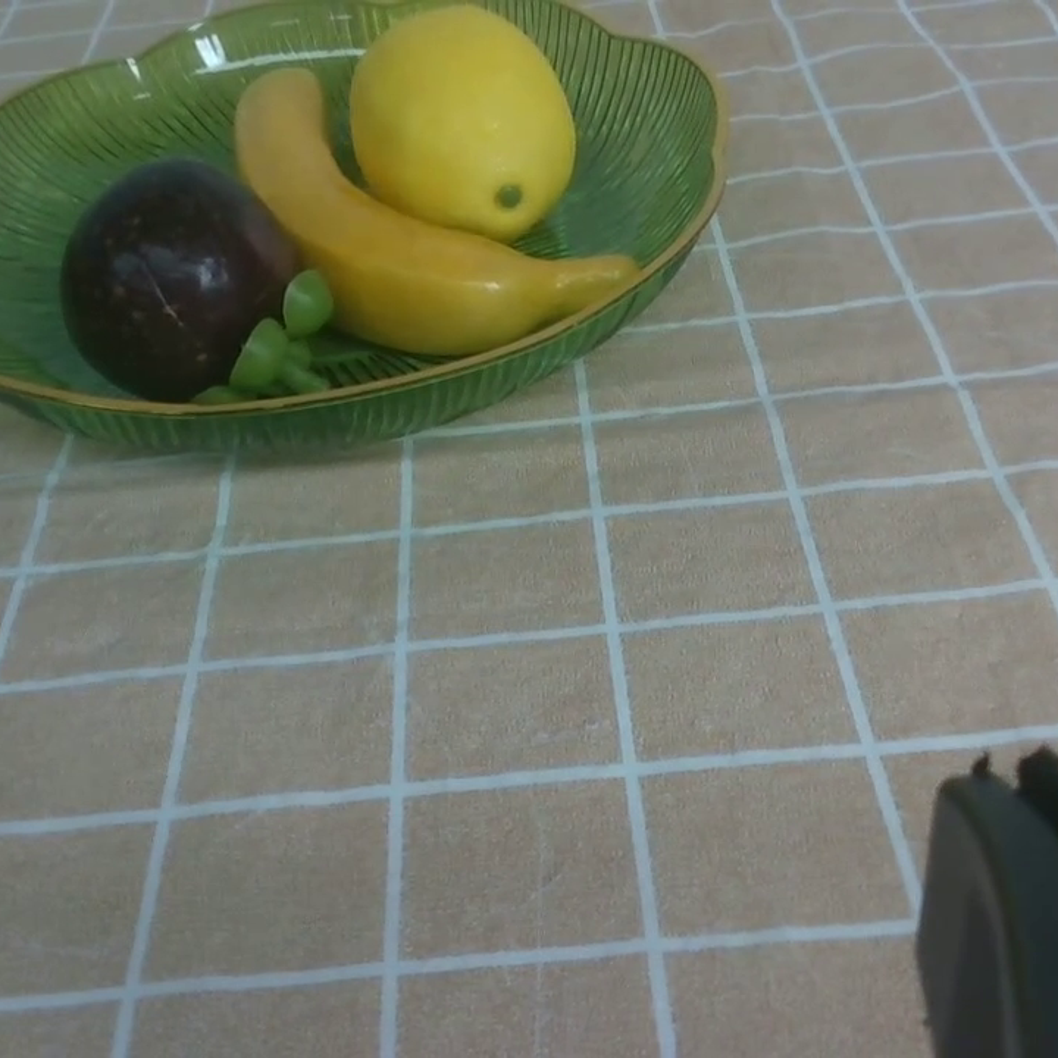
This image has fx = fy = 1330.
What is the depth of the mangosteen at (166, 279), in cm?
33.6
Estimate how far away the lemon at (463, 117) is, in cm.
38.1
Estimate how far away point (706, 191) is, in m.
0.36
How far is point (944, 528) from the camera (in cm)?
31.0
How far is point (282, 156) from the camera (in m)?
0.39
